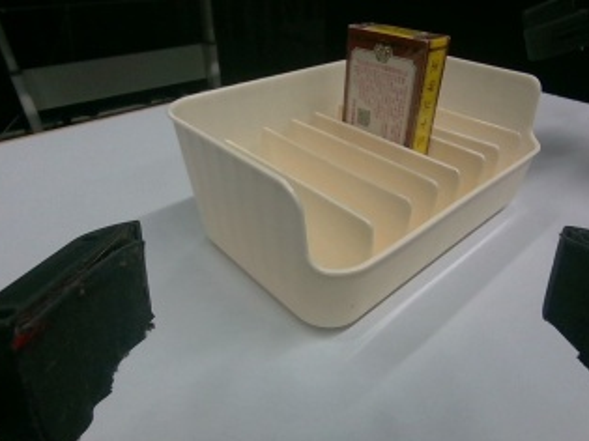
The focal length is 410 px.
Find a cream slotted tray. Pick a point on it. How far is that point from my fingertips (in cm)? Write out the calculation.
Where the fingertips would meet: pixel (343, 251), depth ≈ 11.4 cm
Cream slotted tray: pixel (333, 210), depth ≈ 20.5 cm
Forward = object depth − fingertip depth = 20.5 − 11.4 = 9.1 cm
Right of the fingertips ≈ 0.3 cm
Down from the fingertips ≈ -1.5 cm
Total distance = √(forward² + right² + down²) = √(9.1² + 0.3² + (-1.5)²) = 9.2 cm
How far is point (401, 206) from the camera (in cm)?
21.4
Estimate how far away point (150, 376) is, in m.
0.20
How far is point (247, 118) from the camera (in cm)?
27.0
